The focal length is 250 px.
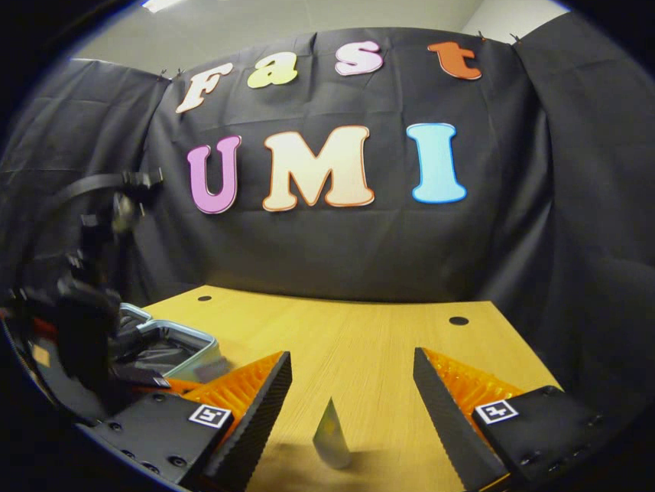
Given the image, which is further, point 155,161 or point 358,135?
point 155,161

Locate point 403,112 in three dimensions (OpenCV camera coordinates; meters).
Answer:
(0.236, -0.497, 0.658)

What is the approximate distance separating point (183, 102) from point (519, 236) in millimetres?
1561

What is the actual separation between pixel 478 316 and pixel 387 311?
270 mm

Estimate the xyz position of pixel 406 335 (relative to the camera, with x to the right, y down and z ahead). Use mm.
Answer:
(187, 248, 531)

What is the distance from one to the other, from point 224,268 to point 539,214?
45.77 inches

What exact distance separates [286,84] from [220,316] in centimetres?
94.7

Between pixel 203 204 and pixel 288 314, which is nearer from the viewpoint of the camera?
pixel 288 314

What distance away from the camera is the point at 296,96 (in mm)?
725

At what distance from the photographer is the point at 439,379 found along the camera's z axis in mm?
100

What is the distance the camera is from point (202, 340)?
416 millimetres

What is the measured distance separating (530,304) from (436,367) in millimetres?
845

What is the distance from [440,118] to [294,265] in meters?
0.74

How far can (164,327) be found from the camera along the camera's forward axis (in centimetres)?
45.4

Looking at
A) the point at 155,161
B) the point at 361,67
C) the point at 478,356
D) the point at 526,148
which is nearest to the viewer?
the point at 478,356

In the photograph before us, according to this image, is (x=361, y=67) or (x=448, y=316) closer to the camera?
(x=448, y=316)

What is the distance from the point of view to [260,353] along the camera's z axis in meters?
0.48

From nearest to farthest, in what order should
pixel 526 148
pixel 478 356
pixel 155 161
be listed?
pixel 478 356 < pixel 526 148 < pixel 155 161

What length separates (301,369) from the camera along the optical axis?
43.1cm

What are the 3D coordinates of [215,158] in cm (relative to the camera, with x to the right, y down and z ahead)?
(-43.1, -36.8, 79.5)

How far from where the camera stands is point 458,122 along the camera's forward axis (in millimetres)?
613

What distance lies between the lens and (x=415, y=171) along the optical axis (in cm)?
66.3

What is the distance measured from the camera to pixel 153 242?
0.92 meters
